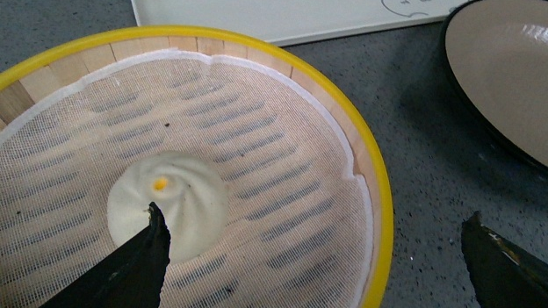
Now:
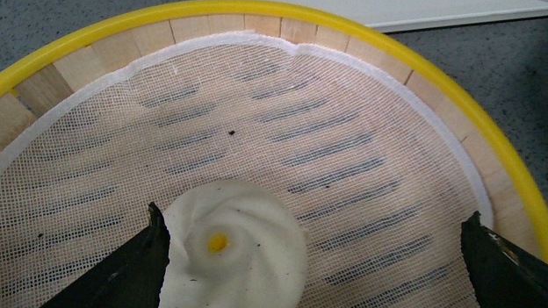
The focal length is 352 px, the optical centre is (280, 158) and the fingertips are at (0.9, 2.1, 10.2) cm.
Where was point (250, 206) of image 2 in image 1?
[182, 162]
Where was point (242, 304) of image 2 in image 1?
[181, 223]
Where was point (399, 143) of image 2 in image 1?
[292, 120]
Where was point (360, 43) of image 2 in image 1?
[255, 51]
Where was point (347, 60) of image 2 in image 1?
[248, 65]
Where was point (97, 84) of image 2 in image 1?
[55, 96]
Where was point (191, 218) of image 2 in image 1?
[140, 173]
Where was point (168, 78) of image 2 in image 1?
[112, 89]
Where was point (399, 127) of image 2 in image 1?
[291, 109]
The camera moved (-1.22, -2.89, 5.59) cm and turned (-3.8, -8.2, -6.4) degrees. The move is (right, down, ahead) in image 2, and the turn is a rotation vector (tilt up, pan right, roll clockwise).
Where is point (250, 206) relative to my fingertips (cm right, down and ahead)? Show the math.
In image 1: (182, 162)
Lens distortion: small
Without the rotation = (182, 162) rotated by (3.8, 8.2, 6.4) degrees = (236, 131)
Parallax in y = 131 - 206 = -75 px
Pixels from centre = 131 - 158 = -27 px
Depth = (focal length · move down - pixels from centre · move ahead) / parallax = (352 · (-2.89) - (-27) · 5.59) / (-75) = (-1017.28 - (-150.93)) / (-75) = -866.35 / (-75) = 11.6 cm
Right of the camera = (x - centre x) · depth / focal length = (250 - 280) · 11.6 / 352 = -1.0 cm
Down from the camera = (y - centre y) · depth / focal length = (206 - 158) · 11.6 / 352 = 1.6 cm
From the fingertips = (right, down, depth) - fingertips = (-1.0, 1.6, 11.6) - (0.9, 2.1, 10.2) = (-1.9, -0.5, 1.4) cm
Between the fingers? no
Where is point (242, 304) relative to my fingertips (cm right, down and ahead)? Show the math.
In image 1: (181, 223)
Lens distortion: small
Without the rotation = (181, 223) rotated by (3.8, 8.2, 6.4) degrees = (229, 189)
Parallax in y = 189 - 304 = -115 px
Pixels from centre = 189 - 158 = 31 px
Depth = (focal length · move down - pixels from centre · move ahead) / parallax = (352 · (-2.89) - 31 · 5.59) / (-115) = (-1017.28 - 173.29) / (-115) = -1190.57 / (-115) = 10.4 cm
Right of the camera = (x - centre x) · depth / focal length = (242 - 280) · 10.4 / 352 = -1.1 cm
Down from the camera = (y - centre y) · depth / focal length = (304 - 158) · 10.4 / 352 = 4.3 cm
From the fingertips = (right, down, depth) - fingertips = (-1.1, 4.3, 10.4) - (0.9, 2.1, 10.2) = (-2.0, 2.2, 0.2) cm
Between the fingers? no
